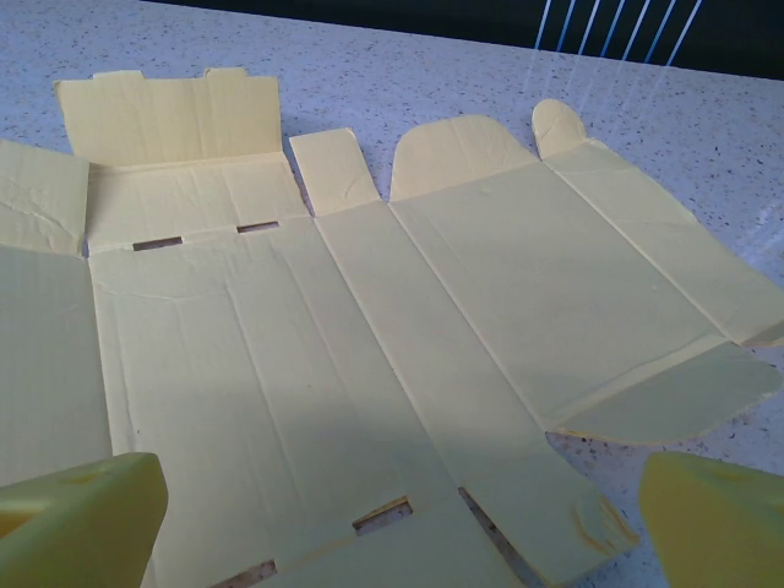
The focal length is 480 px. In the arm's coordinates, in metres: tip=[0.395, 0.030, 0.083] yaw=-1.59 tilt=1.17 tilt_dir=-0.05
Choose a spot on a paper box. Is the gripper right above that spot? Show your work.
Paper box: at (368, 343)
Where the gripper would land: (383, 562)
Error right in the image ≈ -0.008 m
Error up in the image ≈ 0.081 m
Image right, in the arm's axes = (cos(yaw), sin(yaw)) = (cos(-1.59), sin(-1.59)) = (-0.019, -1.000)
Image up, in the arm's axes = (-sin(yaw), cos(yaw)) = (1.000, -0.019)
Move = error right × image right + error up × image up = -0.008 × (-0.019, -1.000) + 0.081 × (1.000, -0.019) = (0.081, 0.006) m
Goal = tip + move = (0.395, 0.030) + (0.081, 0.006) = (0.476, 0.036) m
Distance to move = √(0.081² + 0.006²) = 0.081 m
Lined up (within 0.02 m)? 0.081 ≥ 0.02, so no
